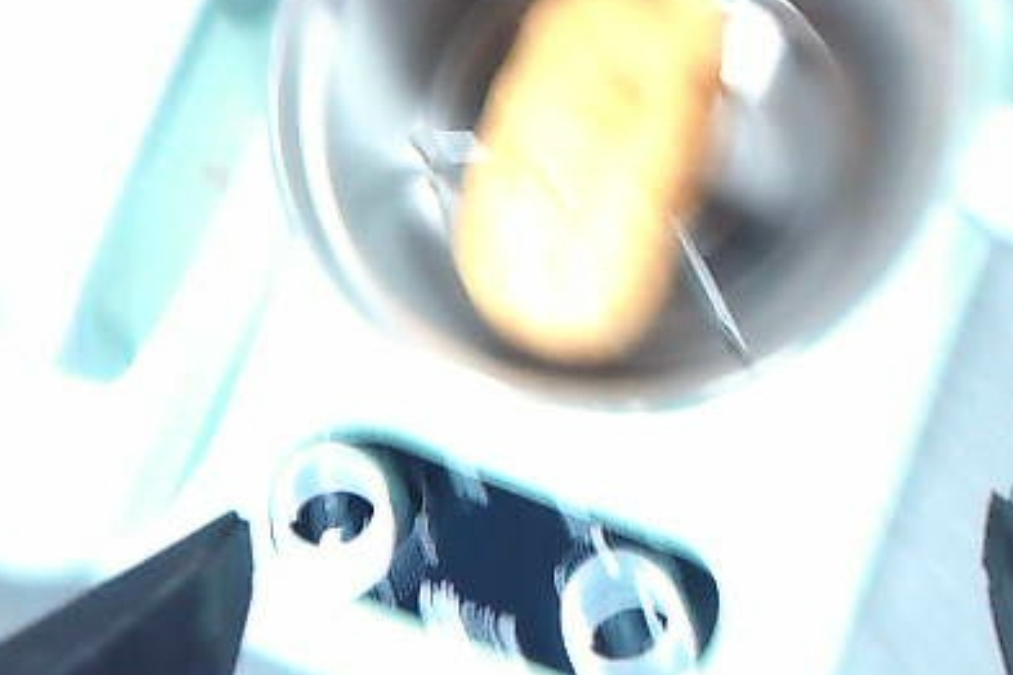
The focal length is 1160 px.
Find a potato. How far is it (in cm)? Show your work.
Pixel: (594, 130)
Endpoints: (481, 126), (699, 191)
Size in pixels = sqrt((699 - 481)^2 + (191 - 126)^2) = 227 px
Physical size ≈ 5.2 cm
Distance = focal length * physical size / size in pixels = 1160 * 5.2 / 227 = 26.6 cm
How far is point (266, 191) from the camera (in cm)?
32.6
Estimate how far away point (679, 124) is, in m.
0.26
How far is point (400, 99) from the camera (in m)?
0.27
